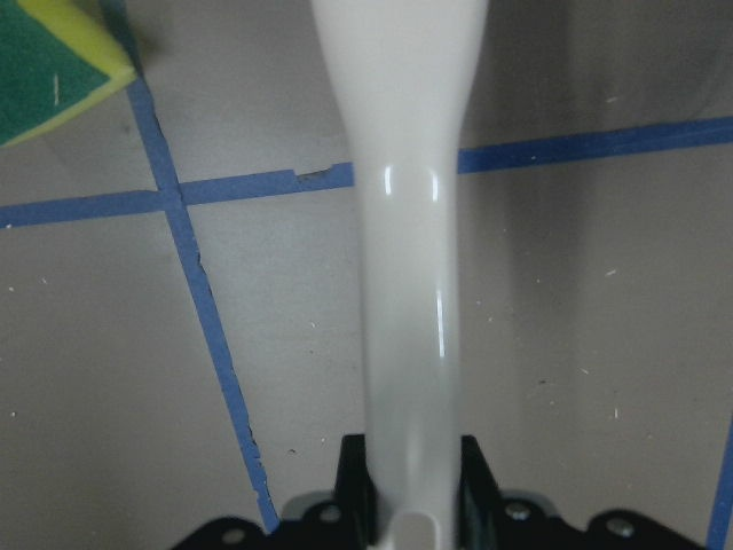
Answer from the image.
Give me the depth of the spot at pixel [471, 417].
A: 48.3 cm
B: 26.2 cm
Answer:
B
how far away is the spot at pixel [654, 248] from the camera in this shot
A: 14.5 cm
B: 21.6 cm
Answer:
B
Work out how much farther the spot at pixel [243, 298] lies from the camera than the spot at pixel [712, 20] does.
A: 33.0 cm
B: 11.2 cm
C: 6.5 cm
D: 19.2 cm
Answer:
C
